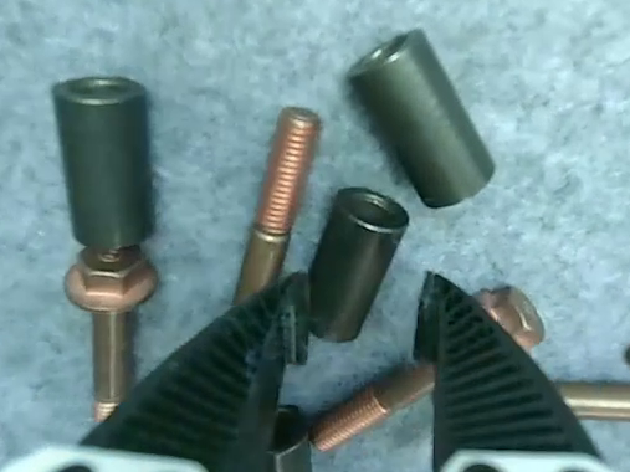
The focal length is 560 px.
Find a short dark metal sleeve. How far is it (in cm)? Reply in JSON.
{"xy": [357, 262], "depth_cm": 12.5}
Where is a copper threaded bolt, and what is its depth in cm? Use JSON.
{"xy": [273, 200], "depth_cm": 12.7}
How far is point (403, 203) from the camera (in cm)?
13.5
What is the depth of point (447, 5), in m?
0.115
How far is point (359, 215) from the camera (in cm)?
12.3
